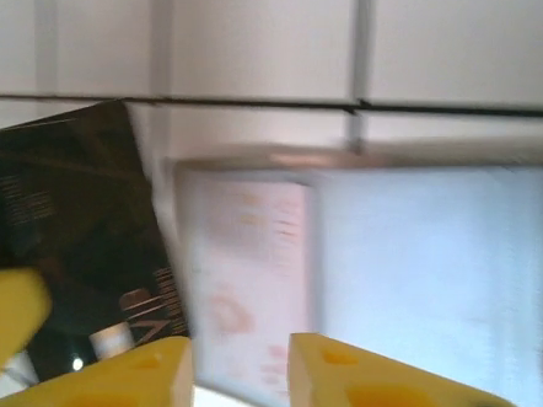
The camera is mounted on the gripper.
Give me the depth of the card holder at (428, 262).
The distance between the camera and the card holder at (428, 262) comes out to 6.0in.
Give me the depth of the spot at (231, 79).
The distance between the camera and the spot at (231, 79) comes out to 7.9in.
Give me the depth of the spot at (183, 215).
The distance between the camera and the spot at (183, 215) comes out to 8.5in.
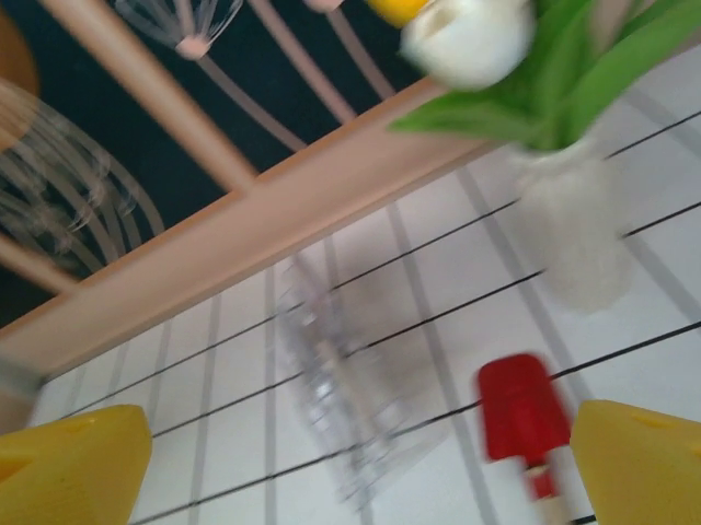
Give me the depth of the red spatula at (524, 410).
The distance between the camera and the red spatula at (524, 410) comes out to 12.7in.
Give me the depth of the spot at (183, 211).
The distance between the camera and the spot at (183, 211) comes out to 23.7in.
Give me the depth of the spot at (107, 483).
The distance between the camera and the spot at (107, 483) comes out to 3.1in.
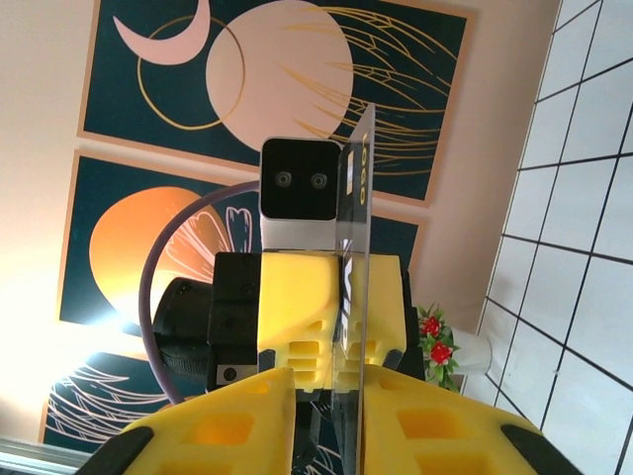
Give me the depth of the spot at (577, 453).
The distance between the camera and the spot at (577, 453) comes out to 14.2in.
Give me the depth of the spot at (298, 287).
The distance between the camera and the spot at (298, 287) comes out to 4.9in.
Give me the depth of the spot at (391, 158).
The distance between the camera and the spot at (391, 158) comes out to 26.4in.
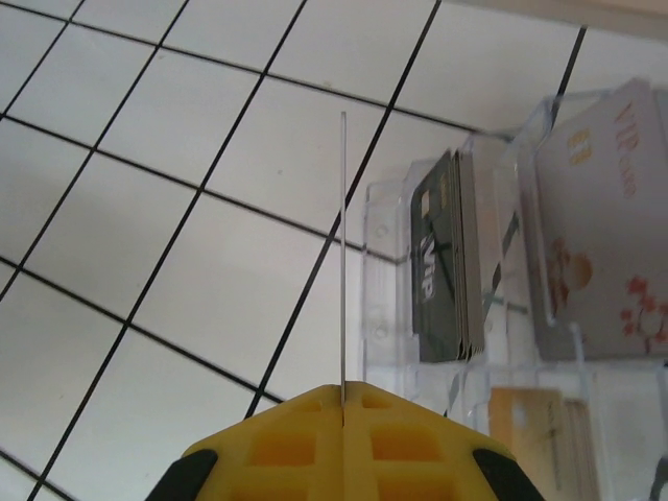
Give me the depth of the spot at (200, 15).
The distance between the camera and the spot at (200, 15) comes out to 13.2in.
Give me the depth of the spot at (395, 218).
The distance between the camera and the spot at (395, 218) comes out to 10.0in.
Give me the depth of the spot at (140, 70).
The distance between the camera and the spot at (140, 70) comes out to 12.9in.
